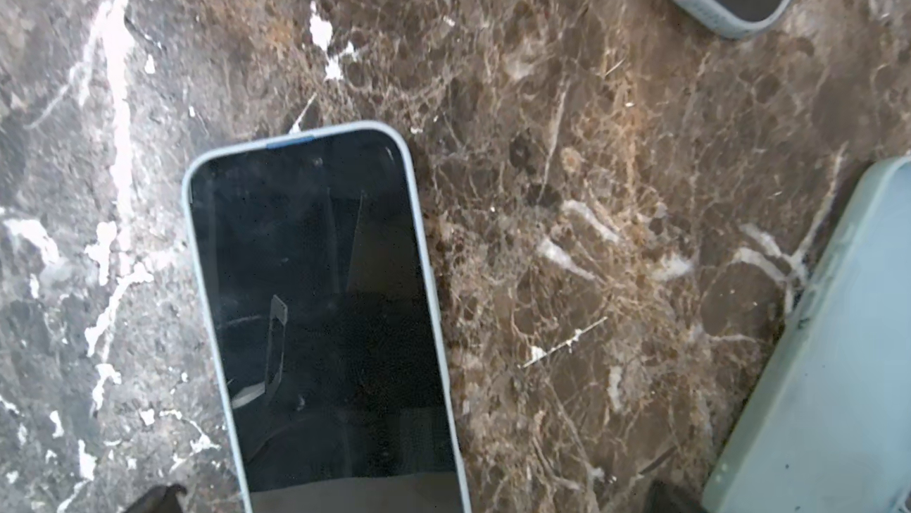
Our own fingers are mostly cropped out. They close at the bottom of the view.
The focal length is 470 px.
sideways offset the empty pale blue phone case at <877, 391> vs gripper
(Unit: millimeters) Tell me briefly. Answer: Maybe 179 mm to the right.
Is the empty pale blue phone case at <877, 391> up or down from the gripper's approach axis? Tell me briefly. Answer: The gripper should go down.
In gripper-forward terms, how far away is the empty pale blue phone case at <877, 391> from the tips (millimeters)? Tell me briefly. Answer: Around 72 mm to go.
